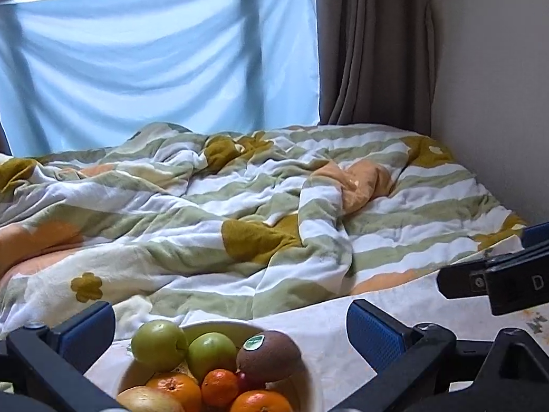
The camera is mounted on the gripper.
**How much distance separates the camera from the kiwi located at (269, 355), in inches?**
13.2

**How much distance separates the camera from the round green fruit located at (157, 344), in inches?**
13.6

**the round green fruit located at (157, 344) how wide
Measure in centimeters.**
5.1

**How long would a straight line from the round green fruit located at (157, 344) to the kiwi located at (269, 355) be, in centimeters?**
10.2

